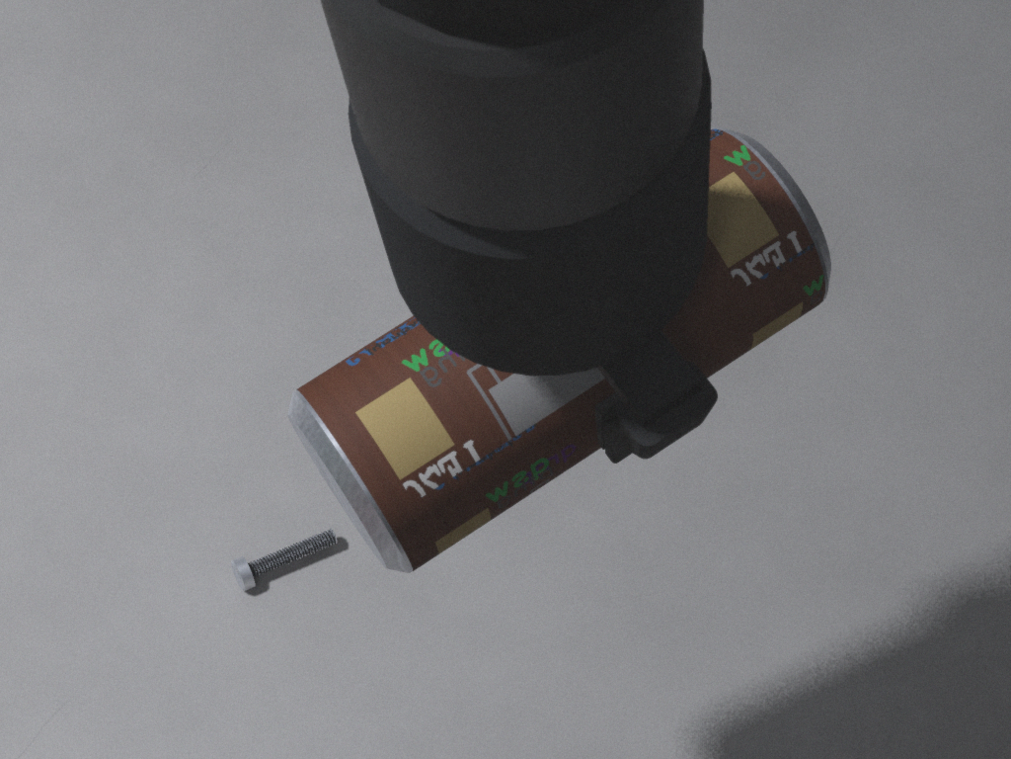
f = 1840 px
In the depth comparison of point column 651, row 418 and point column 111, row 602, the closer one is point column 651, row 418.
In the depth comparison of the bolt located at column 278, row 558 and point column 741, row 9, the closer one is the bolt located at column 278, row 558.
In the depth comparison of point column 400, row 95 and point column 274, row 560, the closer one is point column 400, row 95.
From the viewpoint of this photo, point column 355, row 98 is 13 inches away.
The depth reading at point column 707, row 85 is 14 inches.
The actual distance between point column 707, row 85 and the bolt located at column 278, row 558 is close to 13 inches.
